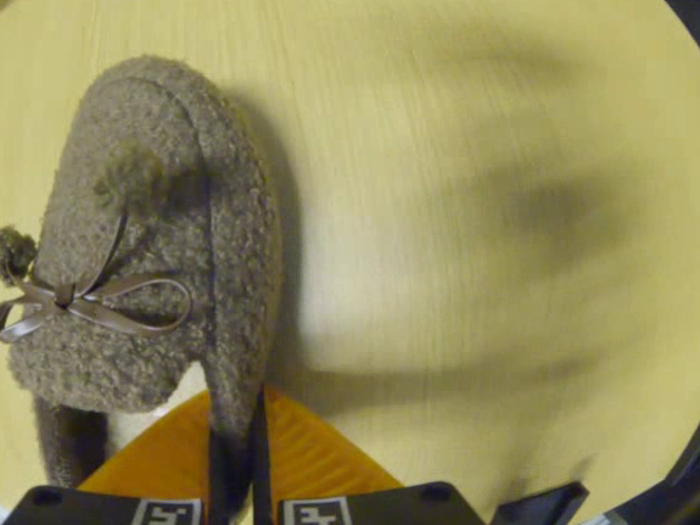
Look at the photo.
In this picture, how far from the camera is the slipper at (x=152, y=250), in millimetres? Close to 109 mm.
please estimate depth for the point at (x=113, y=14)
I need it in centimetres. The depth is 18.0 cm.
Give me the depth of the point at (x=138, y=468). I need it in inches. Around 3.2 in.
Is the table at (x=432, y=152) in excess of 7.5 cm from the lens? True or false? True
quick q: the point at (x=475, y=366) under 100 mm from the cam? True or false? False
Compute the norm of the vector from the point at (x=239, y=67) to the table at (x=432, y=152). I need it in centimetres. I'd say 11.1 cm.
